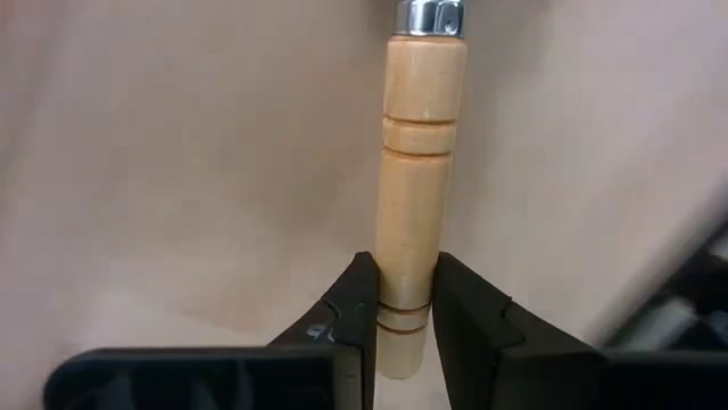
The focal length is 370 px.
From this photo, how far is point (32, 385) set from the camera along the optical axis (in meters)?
0.107

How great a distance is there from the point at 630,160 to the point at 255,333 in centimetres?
13.7

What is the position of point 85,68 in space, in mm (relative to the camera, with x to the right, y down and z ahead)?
(-61, -30, 79)

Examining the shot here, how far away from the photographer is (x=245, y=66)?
8.6 centimetres

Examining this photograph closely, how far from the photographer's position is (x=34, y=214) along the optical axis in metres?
0.088

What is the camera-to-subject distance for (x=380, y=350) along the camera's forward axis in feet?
0.321

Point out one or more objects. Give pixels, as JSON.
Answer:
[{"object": "metal ferrule", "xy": [430, 16]}]

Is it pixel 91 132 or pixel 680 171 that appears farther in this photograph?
pixel 680 171

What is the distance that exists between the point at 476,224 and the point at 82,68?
111mm

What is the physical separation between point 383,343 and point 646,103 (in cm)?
11.0

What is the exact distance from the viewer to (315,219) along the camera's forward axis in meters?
0.106

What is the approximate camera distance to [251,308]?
0.114 metres

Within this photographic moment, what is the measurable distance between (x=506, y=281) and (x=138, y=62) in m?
0.129

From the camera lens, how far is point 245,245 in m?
0.105

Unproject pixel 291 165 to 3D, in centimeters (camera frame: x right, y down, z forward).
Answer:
(-2.0, -1.1, 9.8)

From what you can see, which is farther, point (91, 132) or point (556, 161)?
point (556, 161)

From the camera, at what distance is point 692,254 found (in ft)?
0.501

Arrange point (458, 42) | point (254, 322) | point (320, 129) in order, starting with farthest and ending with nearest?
point (254, 322), point (320, 129), point (458, 42)
